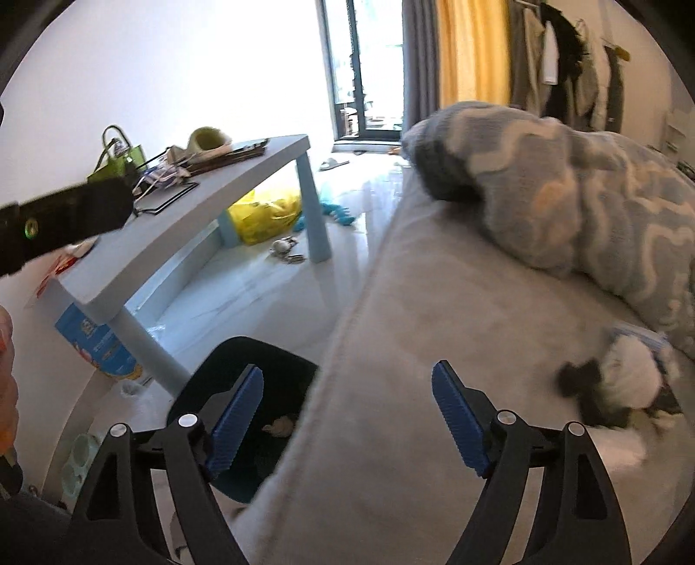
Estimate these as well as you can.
**What distance separates point [215, 158] from the camera, in centimeters? Digits only.**
54.7

**What distance separates point [293, 418] from the camera, in centimeters? Digits only.**
54.9

**What distance separates point [325, 284] from the camera, in centimeters? Digits only.**
89.3

**What distance separates point [216, 283] from the camera, in centimeters? Digits only.**
95.9

**What distance separates point [364, 130] from the camera, in centimeters? Digits only.**
200.6

